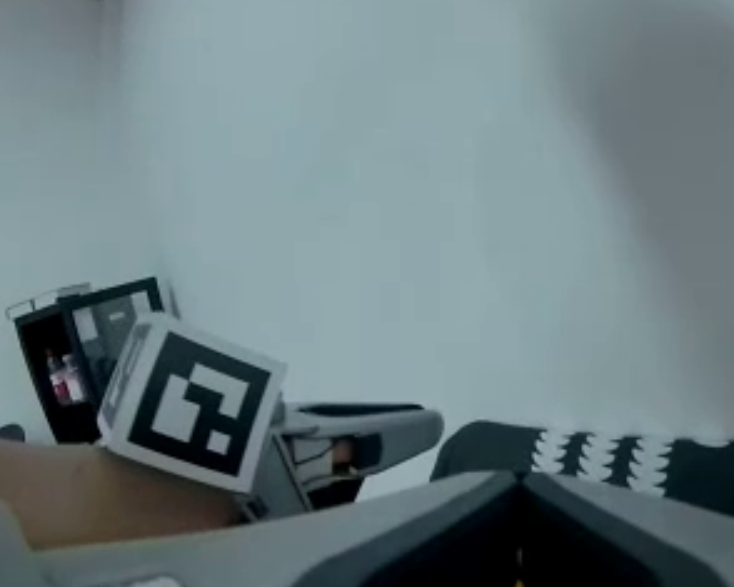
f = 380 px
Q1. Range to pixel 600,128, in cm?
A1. Its depth is about 32.6 centimetres.

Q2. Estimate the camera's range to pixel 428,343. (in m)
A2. 0.591 metres.

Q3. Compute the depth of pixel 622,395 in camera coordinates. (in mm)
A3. Somewhere near 374 millimetres.

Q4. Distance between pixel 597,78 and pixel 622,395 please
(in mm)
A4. The distance is about 380 millimetres.

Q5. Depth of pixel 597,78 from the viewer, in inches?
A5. Looks like 12.4 inches.

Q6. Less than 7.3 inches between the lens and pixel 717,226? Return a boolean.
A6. False

